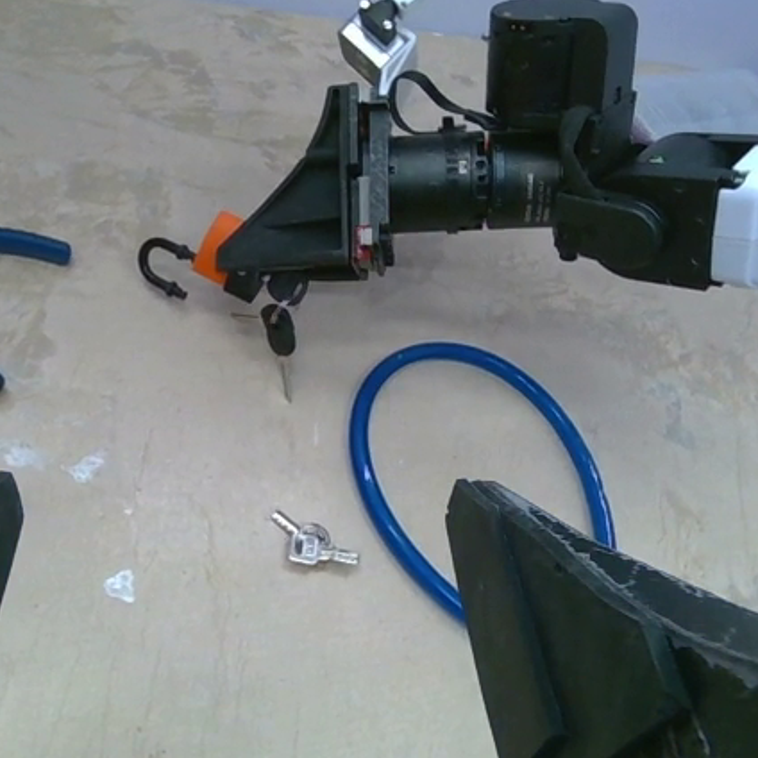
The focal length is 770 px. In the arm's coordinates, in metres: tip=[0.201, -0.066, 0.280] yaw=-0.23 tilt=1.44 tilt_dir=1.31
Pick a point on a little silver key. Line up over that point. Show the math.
Little silver key: at (313, 547)
Where the gripper would land: (113, 727)
Gap right in the picture ~ 0.103 m
Gap up in the picture ~ 0.097 m
Picture right, in the arm's axes = (cos(yaw), sin(yaw)) = (cos(-0.23), sin(-0.23)) = (0.974, -0.228)
Picture up, in the arm's axes = (-sin(yaw), cos(yaw)) = (0.228, 0.974)
Move = gap right * picture right + gap up * picture up = 0.103 * (0.974, -0.228) + 0.097 * (0.228, 0.974) = (0.122, 0.071) m
Target = tip + move = (0.201, -0.066) + (0.122, 0.071) = (0.323, 0.005) m
Distance to move = sqrt(0.122**2 + 0.071**2) = 0.141 m
Lined up before the move (within 0.02 m)? 0.141 >= 0.02, so no
